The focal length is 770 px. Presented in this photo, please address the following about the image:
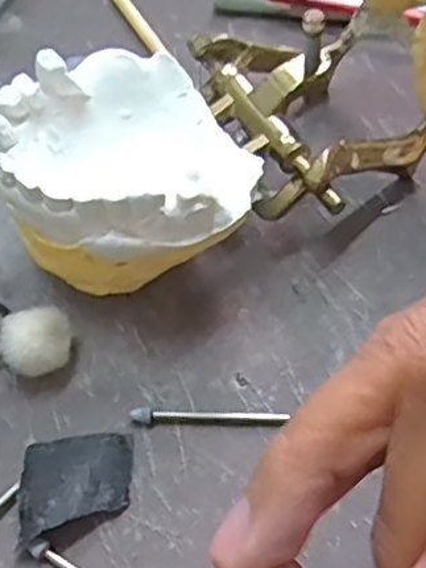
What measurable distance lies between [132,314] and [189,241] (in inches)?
1.42

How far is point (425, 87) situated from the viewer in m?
0.232

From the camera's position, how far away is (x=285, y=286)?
0.227 meters

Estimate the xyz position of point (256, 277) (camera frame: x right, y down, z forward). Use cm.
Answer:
(1.3, -0.1, 22.9)

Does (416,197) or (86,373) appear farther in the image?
(416,197)

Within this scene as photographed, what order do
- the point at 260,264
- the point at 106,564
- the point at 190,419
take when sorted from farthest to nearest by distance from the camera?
the point at 260,264 → the point at 190,419 → the point at 106,564

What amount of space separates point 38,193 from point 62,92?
3.8cm

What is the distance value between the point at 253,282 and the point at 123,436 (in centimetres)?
6.2

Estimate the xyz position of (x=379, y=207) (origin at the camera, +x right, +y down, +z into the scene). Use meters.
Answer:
(0.052, -0.023, 0.243)

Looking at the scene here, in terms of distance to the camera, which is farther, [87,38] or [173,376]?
[87,38]

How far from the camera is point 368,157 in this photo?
22.8cm

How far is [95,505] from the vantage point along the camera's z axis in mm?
183

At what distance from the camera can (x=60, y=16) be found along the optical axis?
300mm

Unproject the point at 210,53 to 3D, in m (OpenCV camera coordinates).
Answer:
(-0.001, -0.068, 0.244)

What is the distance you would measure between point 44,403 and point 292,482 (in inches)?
3.96

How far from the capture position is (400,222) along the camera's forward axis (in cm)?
24.0

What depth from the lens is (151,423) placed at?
7.88 inches

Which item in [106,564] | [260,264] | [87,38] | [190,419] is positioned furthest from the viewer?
[87,38]

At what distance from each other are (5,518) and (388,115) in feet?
0.583

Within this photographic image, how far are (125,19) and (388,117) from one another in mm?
103

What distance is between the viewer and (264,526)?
0.122 metres

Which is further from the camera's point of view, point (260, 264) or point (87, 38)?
point (87, 38)

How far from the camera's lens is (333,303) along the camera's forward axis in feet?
0.733
